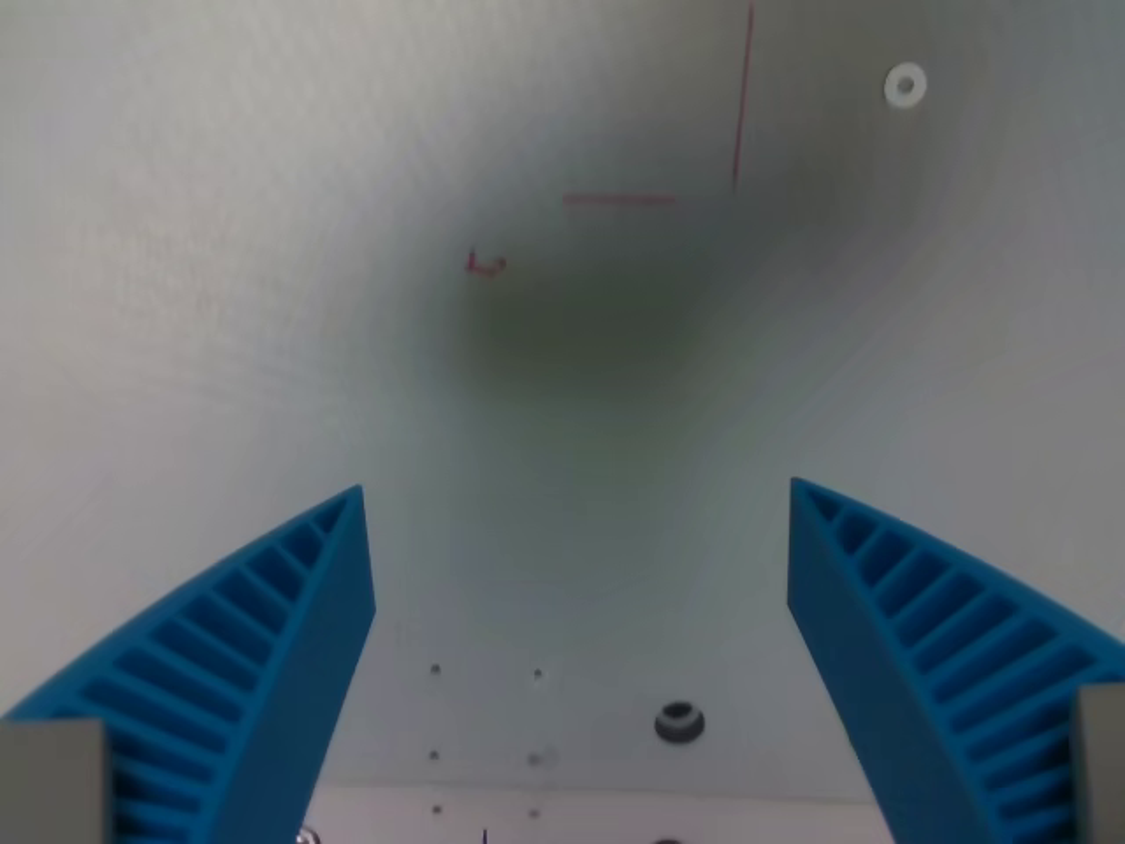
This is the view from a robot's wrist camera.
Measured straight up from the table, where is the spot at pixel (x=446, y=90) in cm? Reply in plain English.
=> The spot at pixel (x=446, y=90) is 0.0 cm above the table.
